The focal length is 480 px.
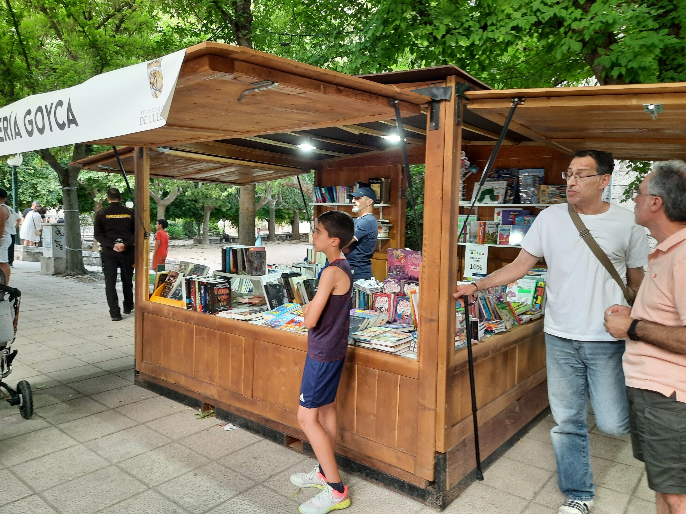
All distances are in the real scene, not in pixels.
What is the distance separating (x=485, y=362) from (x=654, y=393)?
1.45m

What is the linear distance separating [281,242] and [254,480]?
34.4 m

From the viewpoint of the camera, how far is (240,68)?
2.11 metres

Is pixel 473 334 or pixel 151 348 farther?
pixel 151 348

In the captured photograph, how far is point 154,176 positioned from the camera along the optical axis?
6.25m

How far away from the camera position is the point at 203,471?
3.24 meters

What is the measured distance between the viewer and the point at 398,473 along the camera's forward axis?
3.03 m

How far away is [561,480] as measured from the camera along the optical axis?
289cm

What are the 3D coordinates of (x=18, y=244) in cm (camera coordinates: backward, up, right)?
(-1908, 51, -1289)

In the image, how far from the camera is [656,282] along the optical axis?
1955 mm

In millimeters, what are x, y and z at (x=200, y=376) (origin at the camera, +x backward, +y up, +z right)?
(-4230, -1055, -1254)

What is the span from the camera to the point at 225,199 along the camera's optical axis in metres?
34.7

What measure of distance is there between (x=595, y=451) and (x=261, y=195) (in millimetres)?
27039

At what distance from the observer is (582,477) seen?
2811 millimetres

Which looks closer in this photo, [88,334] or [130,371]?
[130,371]

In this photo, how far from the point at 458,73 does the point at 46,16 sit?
1136 cm

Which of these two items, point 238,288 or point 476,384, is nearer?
point 476,384

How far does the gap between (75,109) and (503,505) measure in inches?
130

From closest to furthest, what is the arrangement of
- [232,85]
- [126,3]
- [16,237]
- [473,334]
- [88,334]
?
[232,85], [473,334], [88,334], [126,3], [16,237]

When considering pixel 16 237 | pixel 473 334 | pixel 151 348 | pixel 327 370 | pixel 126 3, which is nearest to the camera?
pixel 327 370

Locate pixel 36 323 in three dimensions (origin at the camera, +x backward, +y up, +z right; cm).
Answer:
(-744, -103, -476)

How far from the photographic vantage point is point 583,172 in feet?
8.58

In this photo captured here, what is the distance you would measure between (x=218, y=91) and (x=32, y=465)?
2826 millimetres
